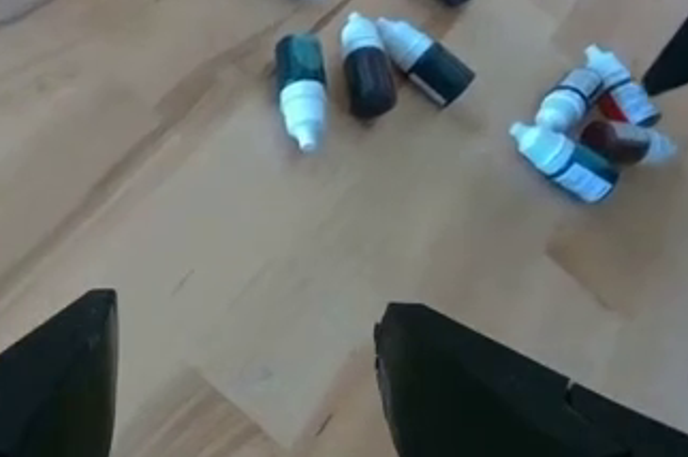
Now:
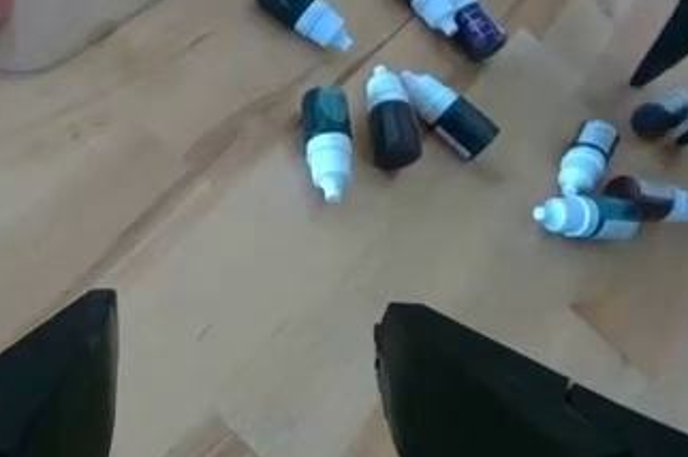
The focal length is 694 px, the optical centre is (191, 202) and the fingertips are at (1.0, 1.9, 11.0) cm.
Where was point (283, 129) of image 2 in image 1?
[257, 78]
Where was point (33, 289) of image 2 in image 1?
[5, 242]
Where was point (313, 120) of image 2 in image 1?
[287, 68]
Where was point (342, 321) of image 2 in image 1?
[320, 268]
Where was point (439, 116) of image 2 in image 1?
[413, 63]
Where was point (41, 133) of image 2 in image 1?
[8, 86]
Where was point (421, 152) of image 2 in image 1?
[397, 100]
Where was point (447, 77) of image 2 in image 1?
[423, 24]
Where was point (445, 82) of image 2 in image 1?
[420, 28]
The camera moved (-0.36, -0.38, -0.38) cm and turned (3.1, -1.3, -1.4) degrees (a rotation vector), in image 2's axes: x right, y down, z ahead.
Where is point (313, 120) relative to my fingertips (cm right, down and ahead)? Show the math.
Match in image 1: (287, 68)
Lens distortion: small
With the camera's turn undone = (287, 68) rotated by (-3.1, 1.3, 1.4) degrees = (305, 109)
Disparity in y = 109 - 120 = -11 px
Pixels from centre = 109 - 202 = -93 px
Depth = (focal length * move down - pixels from centre * move ahead) / disparity = (694 * (-0.38) - (-93) * (-0.38)) / (-11) = (-263.72 - 35.34) / (-11) = -299.06 / (-11) = 27.2 cm
Right of the camera = (x - centre x) * depth / focal length = (313 - 191) * 27.2 / 694 = 4.8 cm
Down from the camera = (y - centre y) * depth / focal length = (120 - 202) * 27.2 / 694 = -3.2 cm
From the fingertips = (right, down, depth) - fingertips = (4.8, -3.2, 27.2) - (1.0, 1.9, 11.0) = (3.8, -5.1, 16.2) cm
Between the fingers? no
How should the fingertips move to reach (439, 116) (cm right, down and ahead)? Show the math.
Match in image 1: (413, 63)
Lens distortion: small, but the point shifts too little to triangulate reliably
Estimated depth: about 30.0 cm
Right of the camera = (x - centre x) * depth / focal length = (439 - 191) * 30.0 / 694 = 10.7 cm
Down from the camera = (y - centre y) * depth / focal length = (116 - 202) * 30.0 / 694 = -3.7 cm
From the fingertips = (right, down, depth) - fingertips = (10.7, -3.7, 30.0) - (1.0, 1.9, 11.0) = (9.7, -5.6, 19.0) cm
Between the fingers? no
